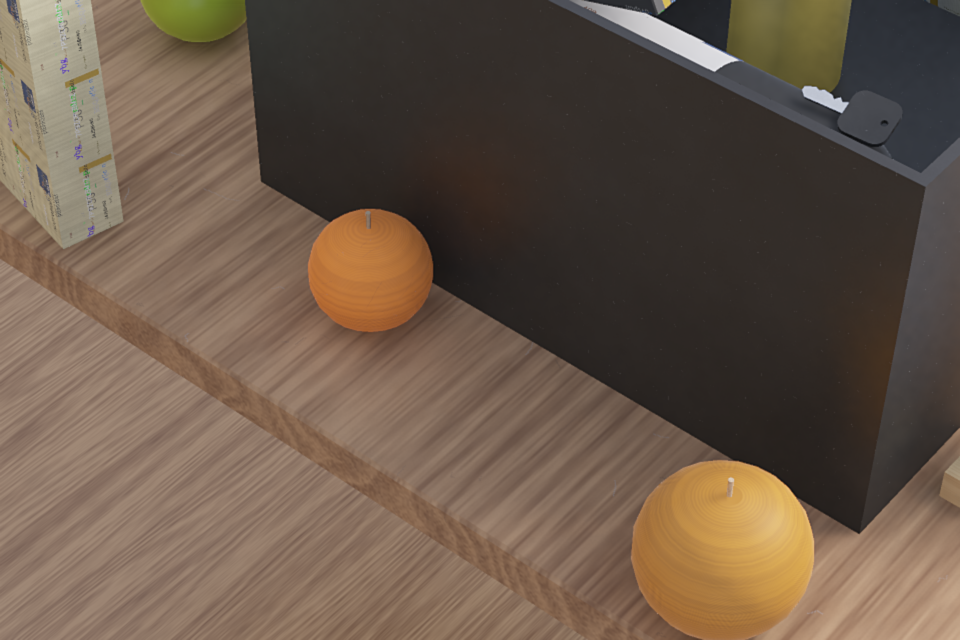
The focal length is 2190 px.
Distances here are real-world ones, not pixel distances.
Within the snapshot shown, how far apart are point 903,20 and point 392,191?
14.80 inches

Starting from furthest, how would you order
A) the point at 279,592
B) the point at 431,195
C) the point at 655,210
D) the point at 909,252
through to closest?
the point at 279,592 > the point at 431,195 > the point at 655,210 > the point at 909,252

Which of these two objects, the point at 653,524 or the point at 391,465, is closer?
the point at 653,524

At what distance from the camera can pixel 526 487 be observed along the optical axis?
1072mm

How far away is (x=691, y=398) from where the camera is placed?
1.080 metres

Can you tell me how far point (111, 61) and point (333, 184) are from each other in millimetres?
207

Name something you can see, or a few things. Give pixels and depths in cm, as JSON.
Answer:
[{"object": "key", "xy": [861, 115], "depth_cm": 112.4}]

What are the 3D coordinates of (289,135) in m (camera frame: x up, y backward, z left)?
(0.100, -1.190, 0.103)

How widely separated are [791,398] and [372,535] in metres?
0.941

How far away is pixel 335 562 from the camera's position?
190.3 centimetres

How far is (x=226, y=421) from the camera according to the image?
202.3 centimetres

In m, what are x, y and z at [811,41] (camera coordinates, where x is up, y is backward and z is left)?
(0.159, -1.250, -0.189)

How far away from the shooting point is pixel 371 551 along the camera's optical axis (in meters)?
1.912

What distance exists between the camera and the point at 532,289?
111.9 cm

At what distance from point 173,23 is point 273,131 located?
0.454ft

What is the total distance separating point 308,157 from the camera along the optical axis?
118.9cm

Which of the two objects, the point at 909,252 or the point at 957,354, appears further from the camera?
the point at 957,354

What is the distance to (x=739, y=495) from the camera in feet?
3.175
